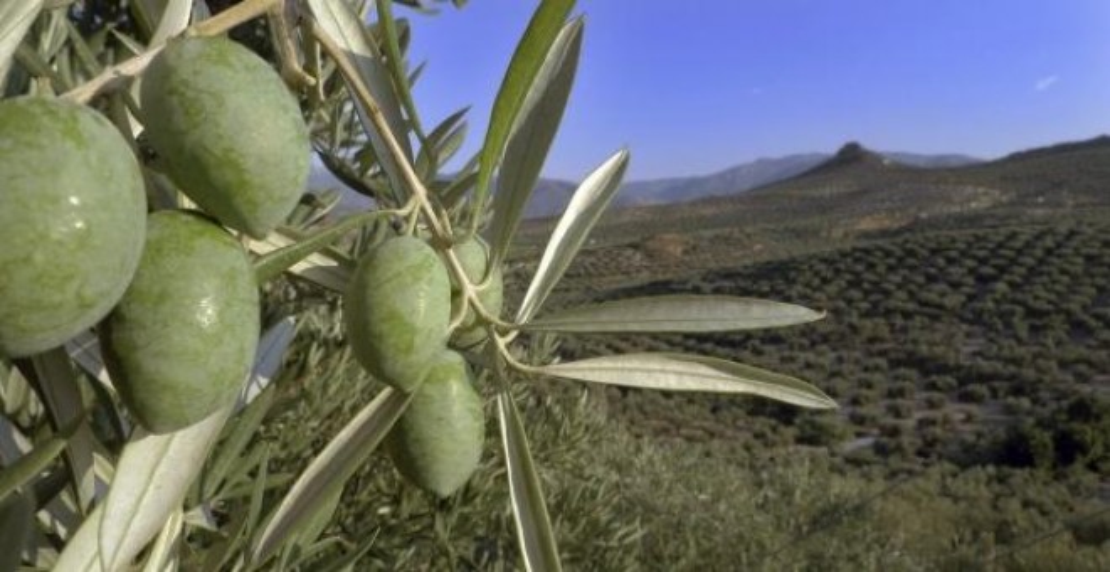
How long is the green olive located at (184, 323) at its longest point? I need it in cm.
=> About 2.8 centimeters
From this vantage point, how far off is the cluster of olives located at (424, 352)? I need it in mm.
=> About 216 millimeters
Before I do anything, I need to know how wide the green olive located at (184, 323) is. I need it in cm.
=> About 1.9 centimeters
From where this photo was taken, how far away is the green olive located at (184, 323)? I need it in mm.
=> About 187 millimeters
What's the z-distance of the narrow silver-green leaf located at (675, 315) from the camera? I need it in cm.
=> About 24.1 centimeters
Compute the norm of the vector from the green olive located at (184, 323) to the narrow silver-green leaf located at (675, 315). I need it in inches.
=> About 3.4 inches
